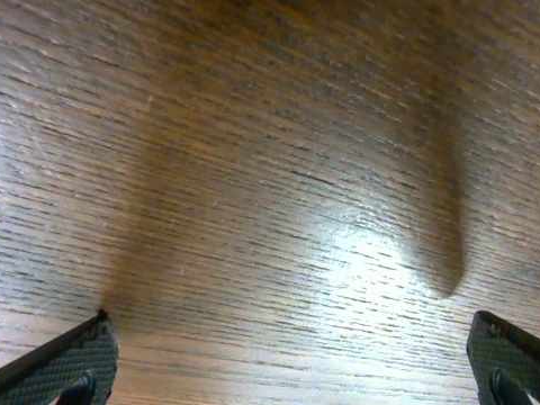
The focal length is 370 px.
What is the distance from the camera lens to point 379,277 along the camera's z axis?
0.303 feet

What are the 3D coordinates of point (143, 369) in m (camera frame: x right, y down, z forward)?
(-0.038, 0.051, 0.113)

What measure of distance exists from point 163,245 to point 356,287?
0.161ft

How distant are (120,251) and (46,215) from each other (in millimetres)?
16

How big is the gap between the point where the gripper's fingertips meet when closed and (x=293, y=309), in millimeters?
6

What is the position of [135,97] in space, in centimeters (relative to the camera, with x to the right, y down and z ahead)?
(-2.3, -1.8, 6.4)

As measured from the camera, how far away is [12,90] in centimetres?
6.3

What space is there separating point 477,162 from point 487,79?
18 millimetres

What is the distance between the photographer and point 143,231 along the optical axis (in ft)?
0.267

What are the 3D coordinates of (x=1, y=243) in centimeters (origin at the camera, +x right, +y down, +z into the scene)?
(-5.8, 0.9, 8.2)

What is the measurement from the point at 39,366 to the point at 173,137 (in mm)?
50

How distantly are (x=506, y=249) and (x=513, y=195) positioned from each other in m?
0.017

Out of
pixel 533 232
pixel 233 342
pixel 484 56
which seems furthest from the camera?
pixel 233 342

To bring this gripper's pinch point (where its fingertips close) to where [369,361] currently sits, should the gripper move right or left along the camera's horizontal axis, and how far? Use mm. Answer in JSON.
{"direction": "right", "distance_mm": 27}

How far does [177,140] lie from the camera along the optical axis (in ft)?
0.226

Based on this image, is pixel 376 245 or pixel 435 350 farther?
pixel 435 350

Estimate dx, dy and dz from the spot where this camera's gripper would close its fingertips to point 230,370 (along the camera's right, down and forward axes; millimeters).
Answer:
(-18, 19, 20)

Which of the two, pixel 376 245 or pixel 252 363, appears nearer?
pixel 376 245

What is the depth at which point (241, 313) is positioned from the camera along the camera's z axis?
9.9cm

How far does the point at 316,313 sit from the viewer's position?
100 mm

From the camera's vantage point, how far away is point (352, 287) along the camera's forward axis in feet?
0.310

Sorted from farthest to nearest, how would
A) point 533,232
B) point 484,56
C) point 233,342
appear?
point 233,342 > point 533,232 > point 484,56

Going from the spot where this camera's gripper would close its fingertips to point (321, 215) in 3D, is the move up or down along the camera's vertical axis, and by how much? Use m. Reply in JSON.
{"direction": "up", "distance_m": 0.031}

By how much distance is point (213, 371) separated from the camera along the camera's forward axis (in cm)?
11.5

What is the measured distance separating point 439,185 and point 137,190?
6.3cm

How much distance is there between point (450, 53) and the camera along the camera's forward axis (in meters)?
0.060

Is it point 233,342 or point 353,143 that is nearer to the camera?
point 353,143
